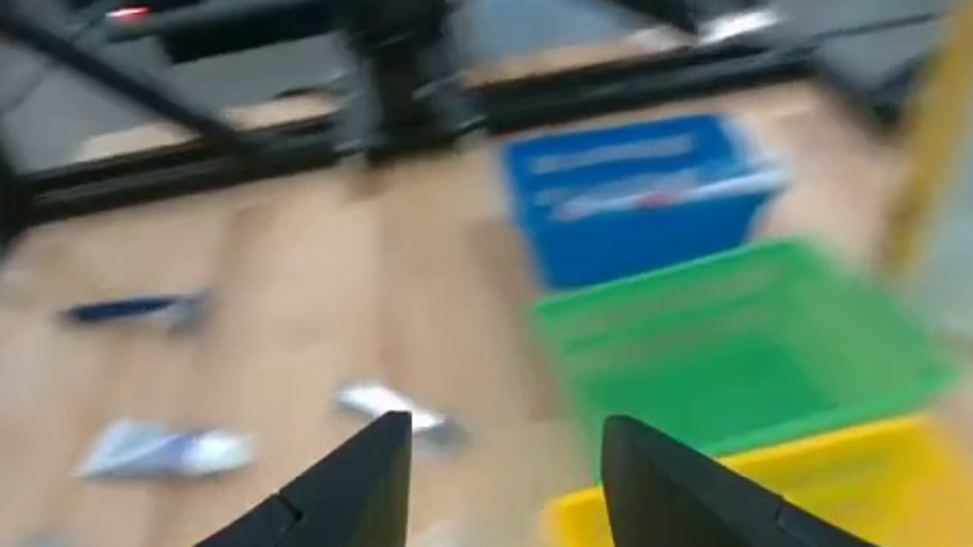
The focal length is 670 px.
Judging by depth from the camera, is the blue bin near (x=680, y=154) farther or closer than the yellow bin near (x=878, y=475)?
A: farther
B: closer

A

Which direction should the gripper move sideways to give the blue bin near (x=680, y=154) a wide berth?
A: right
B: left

B

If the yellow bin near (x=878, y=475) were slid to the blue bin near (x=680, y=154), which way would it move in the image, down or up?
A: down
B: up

B

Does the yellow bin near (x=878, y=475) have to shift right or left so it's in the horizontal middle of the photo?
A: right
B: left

B

